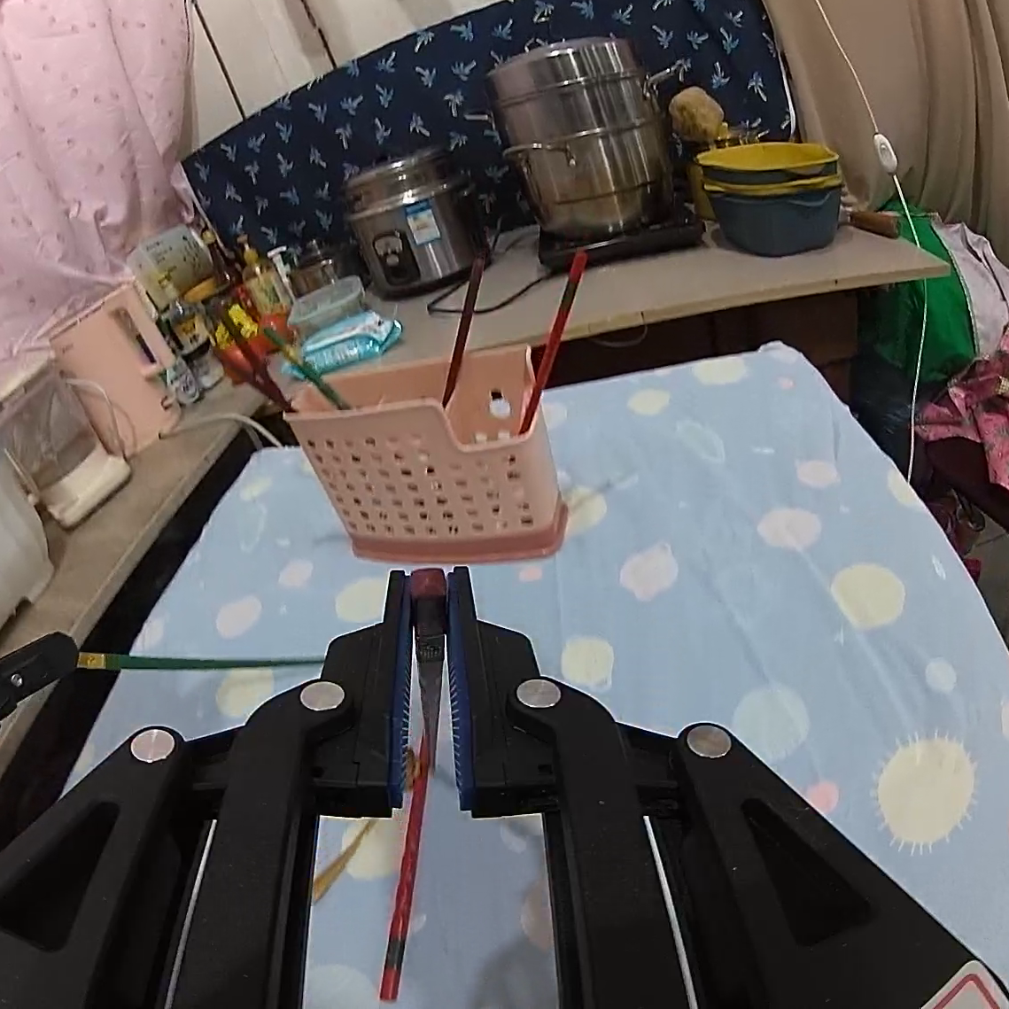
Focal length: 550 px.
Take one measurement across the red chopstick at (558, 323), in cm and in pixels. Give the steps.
Physical span: about 13.2 cm
Edge pixels: (523, 434), (583, 249)
Apparent span = sqrt((583 - 523)^2 + (434 - 249)^2) = 194 px
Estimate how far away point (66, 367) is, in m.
0.717
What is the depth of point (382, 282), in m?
1.013
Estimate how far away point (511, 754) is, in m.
0.069
